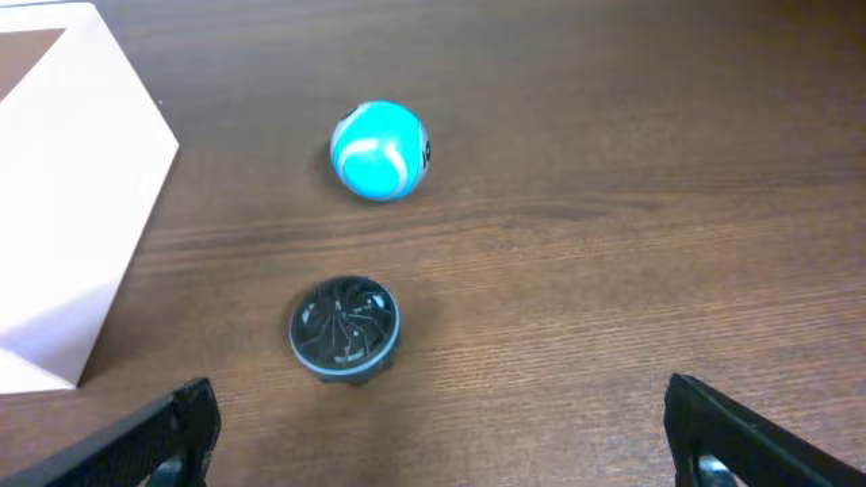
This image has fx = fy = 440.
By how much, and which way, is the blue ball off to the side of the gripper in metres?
I'd say 0.028 m to the left.
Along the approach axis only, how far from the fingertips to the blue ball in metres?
Still 0.174 m.
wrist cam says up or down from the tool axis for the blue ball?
Up, in the camera frame.
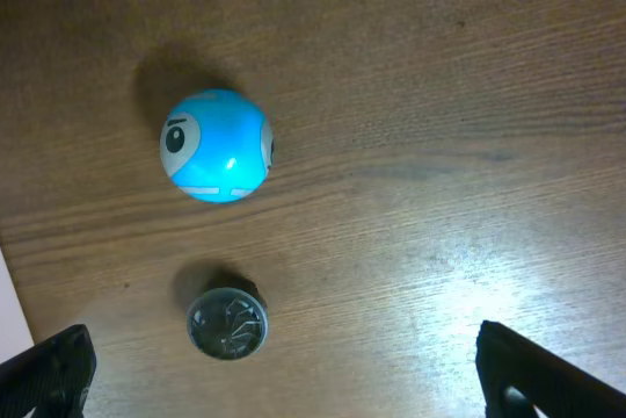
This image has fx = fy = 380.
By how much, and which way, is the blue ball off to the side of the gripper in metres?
I'd say 0.028 m to the left.
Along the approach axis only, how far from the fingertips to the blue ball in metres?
Still 0.105 m.
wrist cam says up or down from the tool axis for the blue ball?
Up, in the camera frame.
